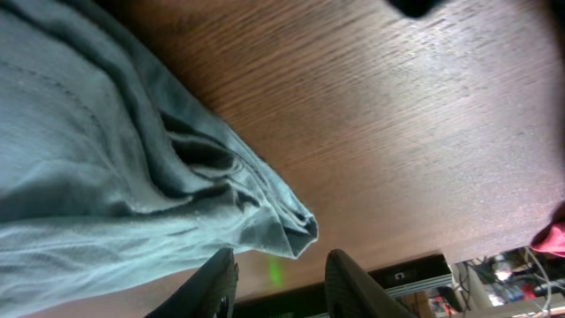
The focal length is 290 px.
does the spot at pixel (351, 71) sit closer to the lens than the spot at pixel (390, 120) does
Yes
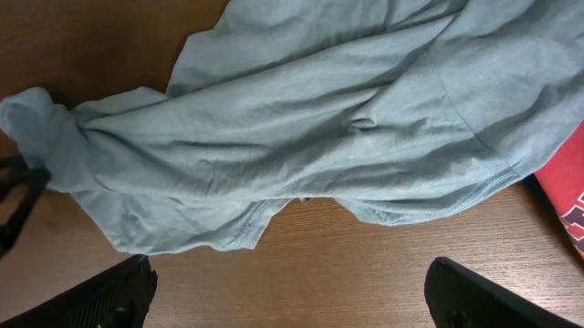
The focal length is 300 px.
does the spot at pixel (293, 259) sit closer to the lens than the spot at pixel (533, 134) does
No
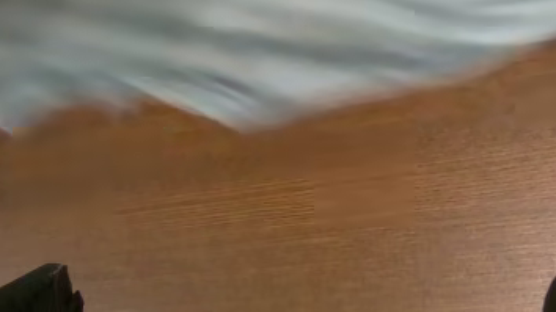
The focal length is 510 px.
does the spot at pixel (30, 253) sit closer to the lens than the spot at pixel (495, 203) does
No
